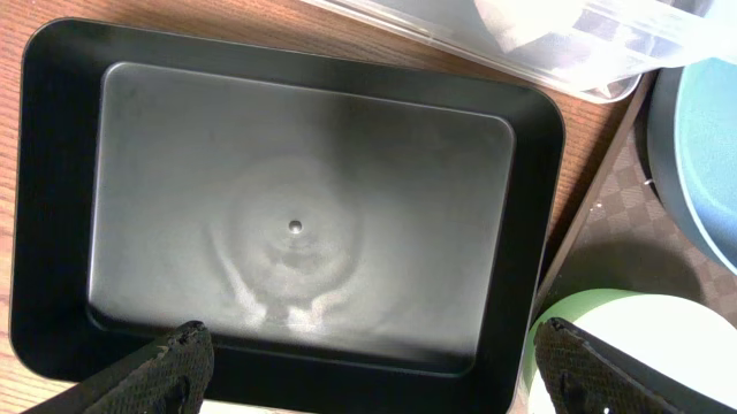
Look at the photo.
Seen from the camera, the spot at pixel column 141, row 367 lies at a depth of 71 millimetres.
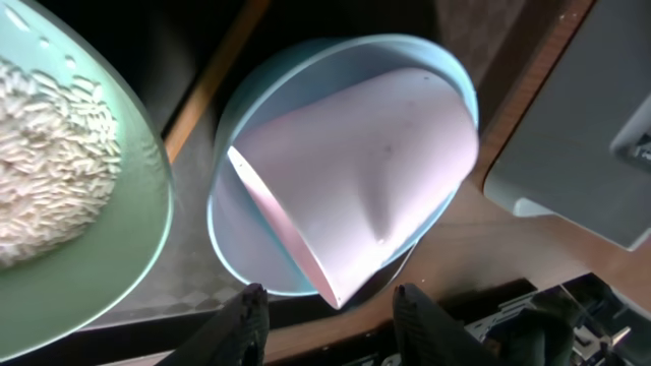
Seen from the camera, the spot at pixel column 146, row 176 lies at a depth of 102 millimetres.
